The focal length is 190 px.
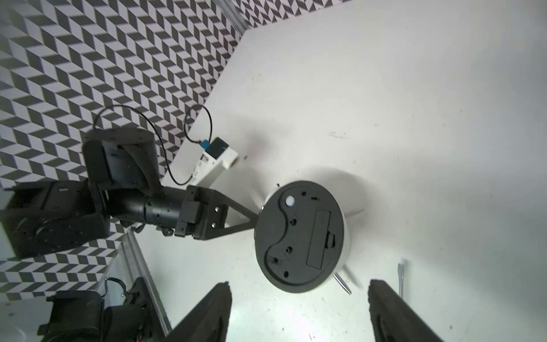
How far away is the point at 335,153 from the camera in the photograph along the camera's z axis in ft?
0.91

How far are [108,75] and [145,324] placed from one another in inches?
20.63

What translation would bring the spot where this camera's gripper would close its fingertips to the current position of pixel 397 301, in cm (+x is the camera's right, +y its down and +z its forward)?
(4.1, -0.9, -2.7)

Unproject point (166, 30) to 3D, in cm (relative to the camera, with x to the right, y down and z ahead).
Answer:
(-30.5, -36.2, 51.3)

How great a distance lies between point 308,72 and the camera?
0.38 m

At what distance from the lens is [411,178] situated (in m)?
0.21

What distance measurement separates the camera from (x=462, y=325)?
15.7 centimetres

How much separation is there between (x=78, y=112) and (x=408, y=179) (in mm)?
673

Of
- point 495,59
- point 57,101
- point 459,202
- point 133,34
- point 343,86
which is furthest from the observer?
point 133,34

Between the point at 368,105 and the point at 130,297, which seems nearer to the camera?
the point at 368,105

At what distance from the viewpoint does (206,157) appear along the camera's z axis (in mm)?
288

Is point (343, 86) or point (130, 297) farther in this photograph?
point (130, 297)

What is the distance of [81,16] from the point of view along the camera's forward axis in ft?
1.34

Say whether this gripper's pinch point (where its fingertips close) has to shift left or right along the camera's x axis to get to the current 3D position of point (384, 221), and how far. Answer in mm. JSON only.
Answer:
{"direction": "right", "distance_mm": 116}

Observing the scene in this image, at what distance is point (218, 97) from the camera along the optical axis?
1.809 feet

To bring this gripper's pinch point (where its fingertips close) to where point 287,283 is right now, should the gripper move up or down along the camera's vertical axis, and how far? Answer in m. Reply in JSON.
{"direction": "down", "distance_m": 0.051}

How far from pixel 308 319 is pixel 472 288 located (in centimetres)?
15.6

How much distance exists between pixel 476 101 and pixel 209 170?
336 mm

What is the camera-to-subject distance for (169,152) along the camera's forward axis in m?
0.60

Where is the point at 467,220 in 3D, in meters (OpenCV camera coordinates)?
(0.175, 0.039, 0.178)

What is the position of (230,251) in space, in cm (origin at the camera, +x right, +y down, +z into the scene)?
(-8.1, 11.9, 31.8)

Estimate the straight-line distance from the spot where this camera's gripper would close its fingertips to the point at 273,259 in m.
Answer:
0.12

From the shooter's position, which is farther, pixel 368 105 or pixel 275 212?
pixel 368 105

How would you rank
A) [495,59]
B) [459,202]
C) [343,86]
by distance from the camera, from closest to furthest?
[459,202] < [495,59] < [343,86]

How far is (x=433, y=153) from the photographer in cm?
21.3

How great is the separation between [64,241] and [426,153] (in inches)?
17.22

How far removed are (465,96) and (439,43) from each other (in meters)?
0.09
